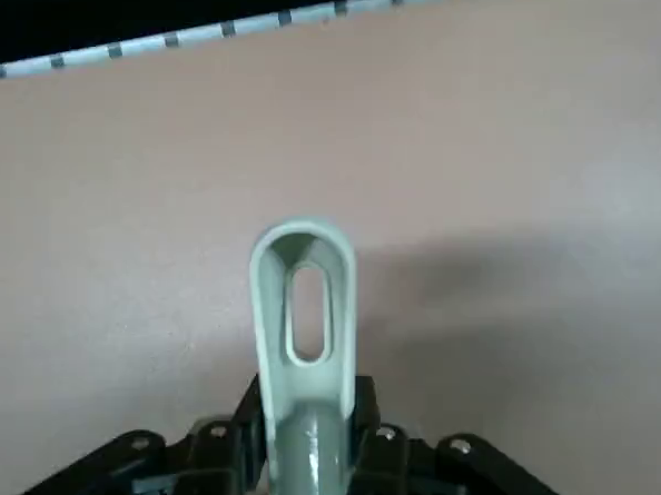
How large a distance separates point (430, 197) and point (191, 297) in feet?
0.532

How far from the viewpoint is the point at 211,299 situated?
268mm

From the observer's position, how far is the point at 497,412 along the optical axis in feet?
0.844

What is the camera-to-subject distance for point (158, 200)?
27.6cm

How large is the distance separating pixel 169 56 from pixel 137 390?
0.707 feet

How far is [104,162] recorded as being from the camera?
27.9 centimetres

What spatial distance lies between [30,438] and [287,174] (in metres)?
0.224

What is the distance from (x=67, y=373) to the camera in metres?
0.263

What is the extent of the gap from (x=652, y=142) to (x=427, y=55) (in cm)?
15.8

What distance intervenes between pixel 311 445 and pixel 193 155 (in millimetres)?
202

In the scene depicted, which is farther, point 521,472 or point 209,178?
point 209,178

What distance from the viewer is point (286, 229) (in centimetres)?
13.1

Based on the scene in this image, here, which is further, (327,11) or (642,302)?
(327,11)

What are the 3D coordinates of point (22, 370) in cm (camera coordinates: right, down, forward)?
(-18.8, 7.6, 26.3)

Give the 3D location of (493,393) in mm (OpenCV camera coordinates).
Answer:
(99, 89, 258)

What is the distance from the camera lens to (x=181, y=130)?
0.924 feet

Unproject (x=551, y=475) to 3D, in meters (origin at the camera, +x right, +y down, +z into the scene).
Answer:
(0.133, 0.138, 0.253)

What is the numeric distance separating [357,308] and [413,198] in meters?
0.078

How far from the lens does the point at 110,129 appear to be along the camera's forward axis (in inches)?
11.11

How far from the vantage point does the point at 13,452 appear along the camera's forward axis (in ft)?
0.845
